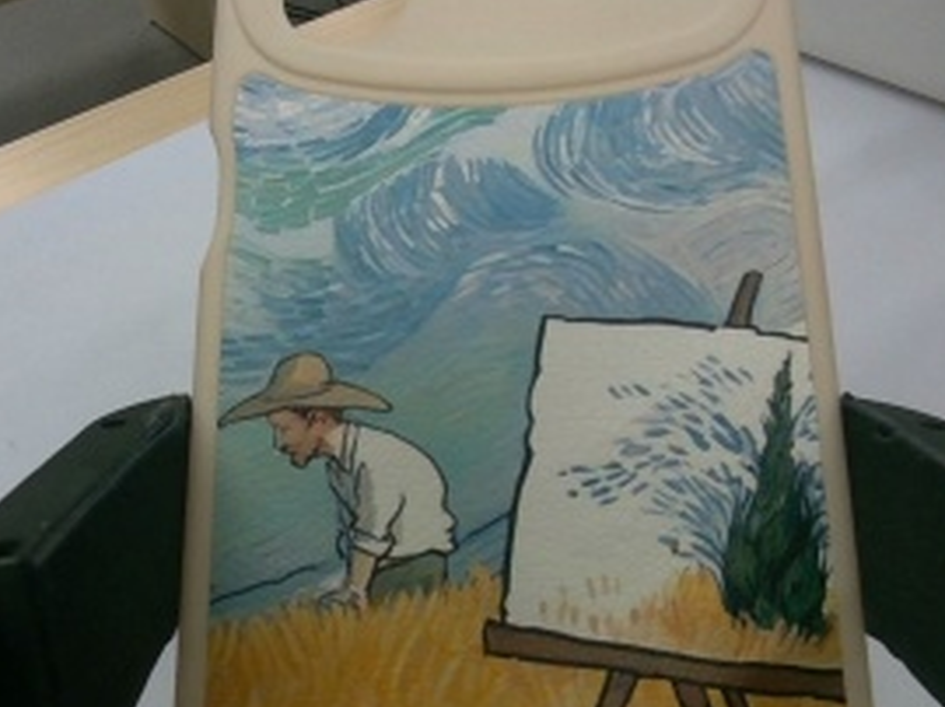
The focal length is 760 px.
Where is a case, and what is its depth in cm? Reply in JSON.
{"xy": [495, 313], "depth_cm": 8.5}
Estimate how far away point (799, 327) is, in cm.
8.5
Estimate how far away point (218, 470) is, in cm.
8.3
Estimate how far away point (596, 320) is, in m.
0.085
